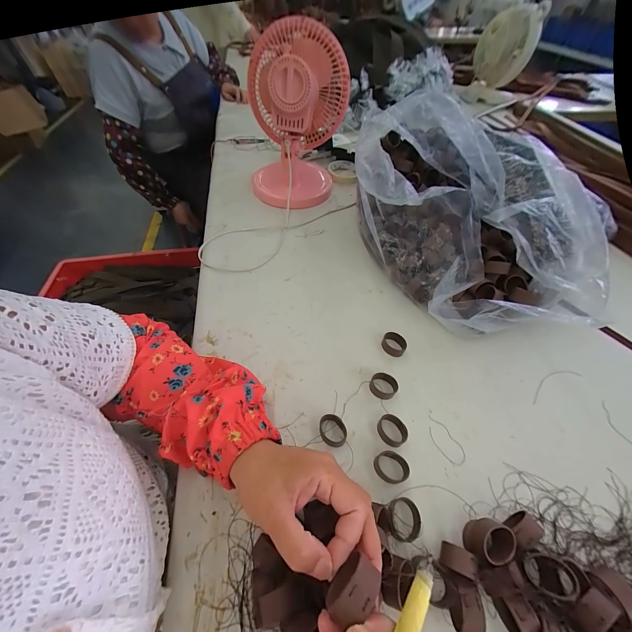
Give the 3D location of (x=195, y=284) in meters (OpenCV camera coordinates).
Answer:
(-0.420, -0.112, 0.934)

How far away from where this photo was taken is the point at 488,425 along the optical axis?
1.102 feet

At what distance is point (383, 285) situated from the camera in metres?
0.48

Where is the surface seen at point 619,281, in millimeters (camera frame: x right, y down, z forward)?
(551, -62, 484)

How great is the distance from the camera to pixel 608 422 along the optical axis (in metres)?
0.34

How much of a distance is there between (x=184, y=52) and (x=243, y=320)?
2.662 feet

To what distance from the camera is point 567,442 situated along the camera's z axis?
322mm

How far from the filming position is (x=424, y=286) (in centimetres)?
42.6

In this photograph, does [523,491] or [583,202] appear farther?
[583,202]

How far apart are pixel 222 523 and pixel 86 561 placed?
0.12 metres

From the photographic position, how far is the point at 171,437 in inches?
10.10

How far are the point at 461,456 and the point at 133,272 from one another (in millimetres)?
1138

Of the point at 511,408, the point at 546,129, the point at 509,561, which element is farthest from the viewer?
the point at 546,129

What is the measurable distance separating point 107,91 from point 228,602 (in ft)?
3.53

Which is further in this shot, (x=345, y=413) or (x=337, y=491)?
(x=345, y=413)

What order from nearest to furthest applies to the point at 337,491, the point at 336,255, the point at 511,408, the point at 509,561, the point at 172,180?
1. the point at 337,491
2. the point at 509,561
3. the point at 511,408
4. the point at 336,255
5. the point at 172,180

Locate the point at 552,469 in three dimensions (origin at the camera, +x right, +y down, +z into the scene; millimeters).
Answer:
(269, 175, 305)

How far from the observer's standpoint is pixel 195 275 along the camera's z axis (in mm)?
972

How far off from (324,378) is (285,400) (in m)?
0.06

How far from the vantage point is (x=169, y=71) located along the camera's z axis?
766 mm

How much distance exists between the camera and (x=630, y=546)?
0.26 m

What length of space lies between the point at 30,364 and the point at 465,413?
1.415ft

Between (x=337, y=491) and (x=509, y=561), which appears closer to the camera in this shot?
(x=337, y=491)
